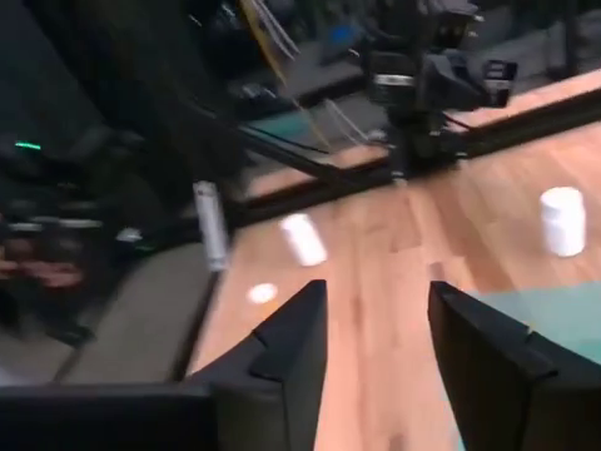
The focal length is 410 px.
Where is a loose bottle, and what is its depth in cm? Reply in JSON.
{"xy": [562, 219], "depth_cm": 42.7}
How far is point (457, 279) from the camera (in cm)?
48.4
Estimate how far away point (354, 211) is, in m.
0.687
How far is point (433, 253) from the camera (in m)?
0.535
